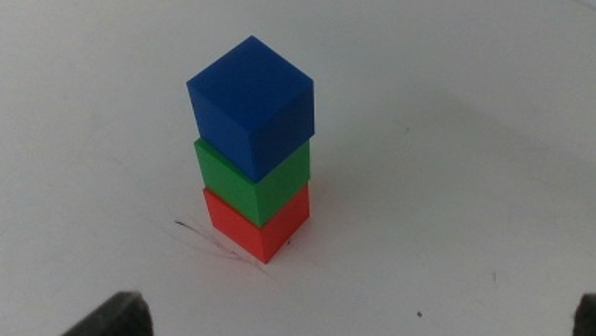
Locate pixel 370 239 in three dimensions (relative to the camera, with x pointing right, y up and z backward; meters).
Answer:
(0.052, -0.052, -0.502)

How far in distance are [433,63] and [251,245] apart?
0.756 ft

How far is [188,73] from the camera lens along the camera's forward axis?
0.575 metres

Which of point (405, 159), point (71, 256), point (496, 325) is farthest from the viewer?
point (405, 159)

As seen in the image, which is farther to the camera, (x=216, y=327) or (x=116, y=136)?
(x=116, y=136)

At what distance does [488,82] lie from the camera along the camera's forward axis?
578 millimetres

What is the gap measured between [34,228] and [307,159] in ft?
0.701

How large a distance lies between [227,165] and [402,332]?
166mm

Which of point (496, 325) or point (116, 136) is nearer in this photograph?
point (496, 325)

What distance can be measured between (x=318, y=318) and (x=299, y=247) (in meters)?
0.054

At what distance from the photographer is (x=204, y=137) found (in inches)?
16.37

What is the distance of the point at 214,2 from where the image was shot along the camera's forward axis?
0.616 meters

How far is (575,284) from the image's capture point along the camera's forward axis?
1.568 feet

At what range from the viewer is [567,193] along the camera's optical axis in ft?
1.702

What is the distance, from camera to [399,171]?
1.748 feet

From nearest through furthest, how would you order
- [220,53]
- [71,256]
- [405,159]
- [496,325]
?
[496,325] < [71,256] < [405,159] < [220,53]

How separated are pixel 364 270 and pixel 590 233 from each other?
0.168 metres

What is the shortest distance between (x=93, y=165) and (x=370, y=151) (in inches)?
8.34

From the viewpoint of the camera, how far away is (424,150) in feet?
1.781

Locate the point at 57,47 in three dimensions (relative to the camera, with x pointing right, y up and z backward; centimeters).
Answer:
(-20.1, 10.1, -59.2)

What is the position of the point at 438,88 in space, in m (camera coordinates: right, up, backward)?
(0.117, 0.066, -0.575)

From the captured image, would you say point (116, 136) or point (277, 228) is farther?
point (116, 136)

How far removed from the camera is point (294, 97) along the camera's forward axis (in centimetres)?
37.4
